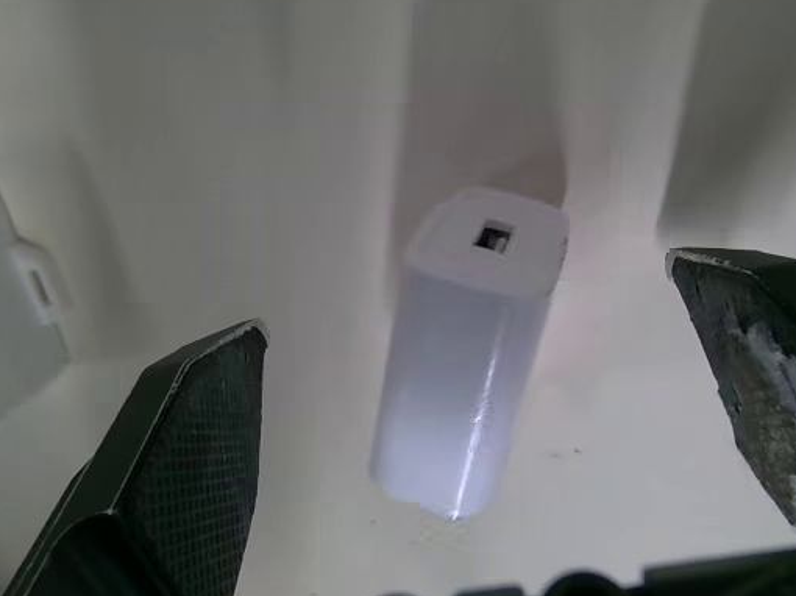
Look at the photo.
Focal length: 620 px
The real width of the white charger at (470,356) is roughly 2 cm.
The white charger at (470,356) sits 9 cm from the camera.
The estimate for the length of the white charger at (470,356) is 5 cm.
